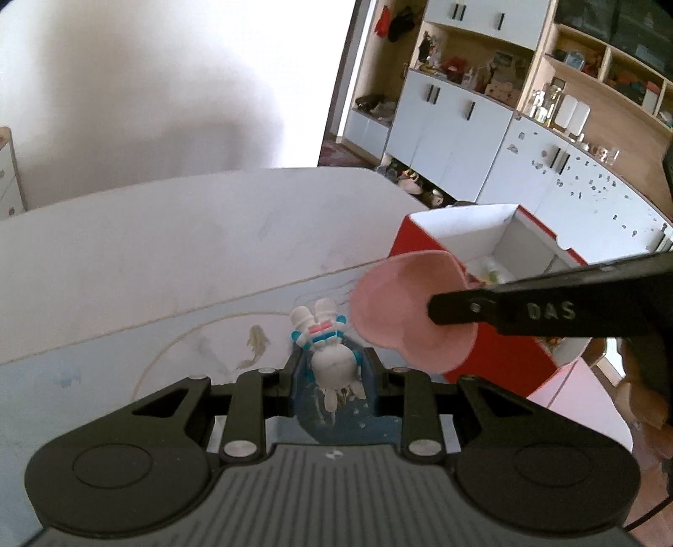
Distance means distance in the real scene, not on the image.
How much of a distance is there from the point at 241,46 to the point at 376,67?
2.20 metres

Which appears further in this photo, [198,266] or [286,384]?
[198,266]

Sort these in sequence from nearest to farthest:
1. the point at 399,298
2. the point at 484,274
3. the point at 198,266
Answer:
the point at 399,298 < the point at 198,266 < the point at 484,274

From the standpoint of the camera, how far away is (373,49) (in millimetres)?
2341

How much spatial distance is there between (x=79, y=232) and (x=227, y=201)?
0.23 metres

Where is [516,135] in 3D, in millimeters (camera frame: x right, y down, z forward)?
(1142, -909, 1562)

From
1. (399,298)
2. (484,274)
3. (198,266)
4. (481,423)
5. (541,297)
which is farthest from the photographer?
(484,274)

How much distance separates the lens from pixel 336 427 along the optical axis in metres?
0.24

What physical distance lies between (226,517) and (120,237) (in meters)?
0.41

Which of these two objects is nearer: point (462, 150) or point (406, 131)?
point (462, 150)

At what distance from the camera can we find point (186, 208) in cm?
41.3

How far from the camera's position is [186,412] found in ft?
0.24

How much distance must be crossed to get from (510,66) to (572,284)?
2537 millimetres

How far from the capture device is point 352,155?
9.202 ft

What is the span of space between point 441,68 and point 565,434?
2812mm

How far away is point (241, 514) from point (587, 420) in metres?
0.44

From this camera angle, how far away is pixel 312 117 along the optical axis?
1194 mm

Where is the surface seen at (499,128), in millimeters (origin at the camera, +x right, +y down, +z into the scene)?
(1064, -980, 1643)

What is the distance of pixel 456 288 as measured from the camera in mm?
174

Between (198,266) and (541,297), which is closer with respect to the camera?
(541,297)

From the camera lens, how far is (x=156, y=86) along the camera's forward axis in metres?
0.77

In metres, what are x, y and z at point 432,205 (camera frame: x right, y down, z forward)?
(0.753, -0.574, 2.265)

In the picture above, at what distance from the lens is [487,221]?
412 mm
